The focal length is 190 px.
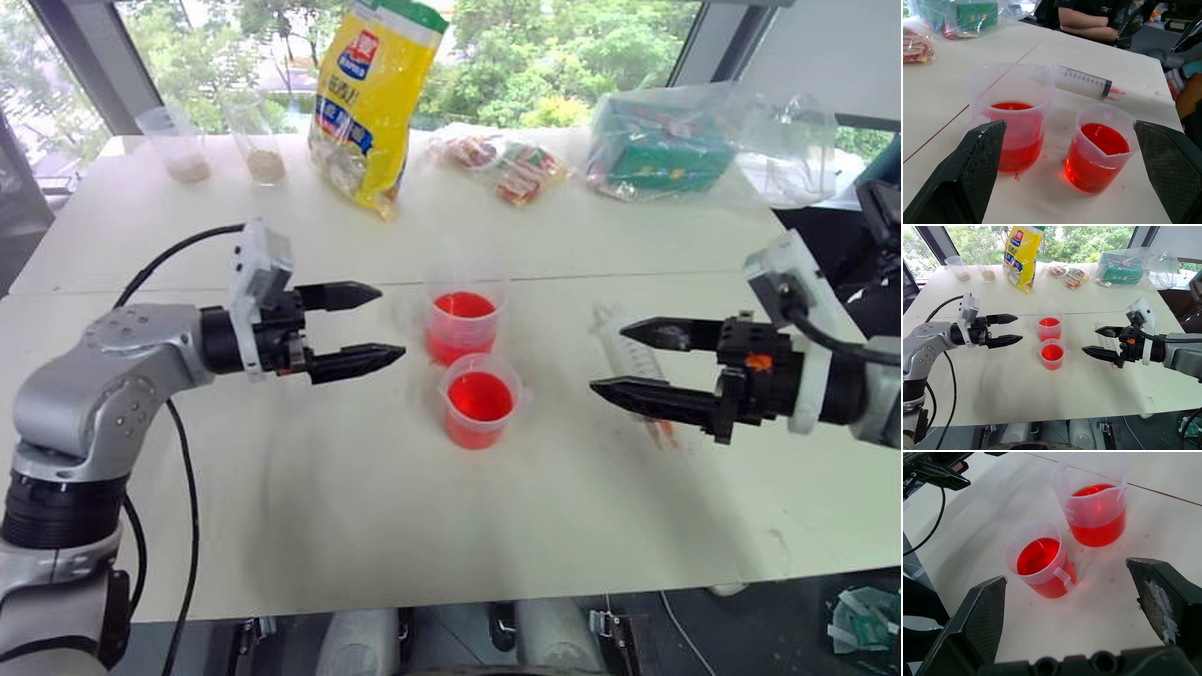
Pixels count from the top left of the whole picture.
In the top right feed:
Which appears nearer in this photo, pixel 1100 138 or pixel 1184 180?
pixel 1184 180

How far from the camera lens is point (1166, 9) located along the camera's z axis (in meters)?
0.27

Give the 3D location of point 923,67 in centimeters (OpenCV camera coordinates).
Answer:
(-26.4, -9.3, 37.0)

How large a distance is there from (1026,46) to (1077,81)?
0.23m

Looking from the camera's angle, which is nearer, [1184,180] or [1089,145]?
[1184,180]

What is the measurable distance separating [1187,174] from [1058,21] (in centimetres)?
110.7

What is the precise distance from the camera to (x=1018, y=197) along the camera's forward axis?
21.8 centimetres

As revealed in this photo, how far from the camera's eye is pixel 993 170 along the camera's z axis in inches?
3.13

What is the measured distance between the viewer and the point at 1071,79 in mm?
388

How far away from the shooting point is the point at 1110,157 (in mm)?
181

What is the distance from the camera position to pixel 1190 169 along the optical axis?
0.06 m

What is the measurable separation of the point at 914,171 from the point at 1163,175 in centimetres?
25.8

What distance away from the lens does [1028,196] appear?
0.22 metres

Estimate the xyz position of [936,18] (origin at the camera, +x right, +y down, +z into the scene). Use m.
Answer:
(-0.293, -0.239, 0.455)

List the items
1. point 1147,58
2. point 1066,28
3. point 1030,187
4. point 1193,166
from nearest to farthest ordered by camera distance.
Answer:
point 1193,166, point 1030,187, point 1147,58, point 1066,28

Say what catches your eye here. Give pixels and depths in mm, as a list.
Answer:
- syringe (1083,82): 385 mm

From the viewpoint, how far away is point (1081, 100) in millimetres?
377

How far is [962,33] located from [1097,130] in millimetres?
453
